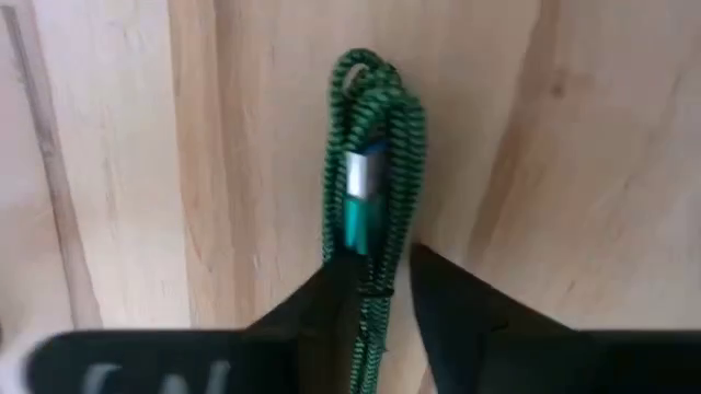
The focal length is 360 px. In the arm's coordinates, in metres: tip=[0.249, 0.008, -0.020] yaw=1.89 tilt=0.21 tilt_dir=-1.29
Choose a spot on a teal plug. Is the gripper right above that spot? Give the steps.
Teal plug: pixel (364, 204)
Where the gripper would land: (386, 261)
Gap right in the picture ≈ -0.005 m
Gap up in the picture ≈ 0.024 m
Picture right, in the arm's axes = (cos(yaw), sin(yaw)) = (cos(1.89), sin(1.89)) = (-0.314, 0.949)
Picture up, in the arm's axes = (-sin(yaw), cos(yaw)) = (-0.949, -0.314)
Move = gap right × picture right + gap up × picture up = -0.005 × (-0.314, 0.949) + 0.024 × (-0.949, -0.314) = (-0.021, -0.012) m
Target = tip + move = (0.249, 0.008) + (-0.021, -0.012) = (0.228, -0.004) m
Distance to move = √((-0.021)² + (-0.012)²) = 0.024 m
Lined up (within 0.02 m)? 0.024 ≥ 0.02, so no
